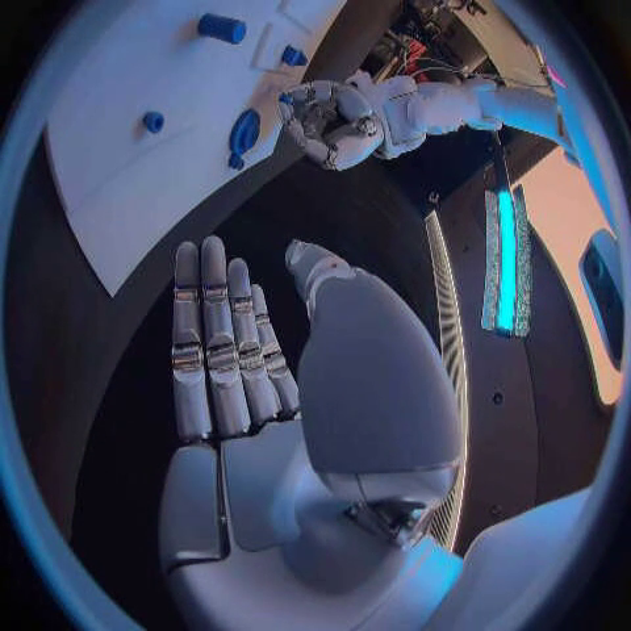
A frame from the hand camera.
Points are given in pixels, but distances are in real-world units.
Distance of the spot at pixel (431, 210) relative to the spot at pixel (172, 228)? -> About 12.2 ft apart.
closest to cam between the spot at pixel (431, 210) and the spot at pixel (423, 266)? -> The spot at pixel (423, 266) is closer to the camera.
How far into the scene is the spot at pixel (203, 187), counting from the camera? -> 0.7 ft from the camera.
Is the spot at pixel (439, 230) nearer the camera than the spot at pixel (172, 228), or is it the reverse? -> It looks like the spot at pixel (172, 228) is nearer.
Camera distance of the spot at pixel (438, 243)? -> Around 7.8 ft.
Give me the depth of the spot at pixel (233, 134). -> That's 0.6 ft.
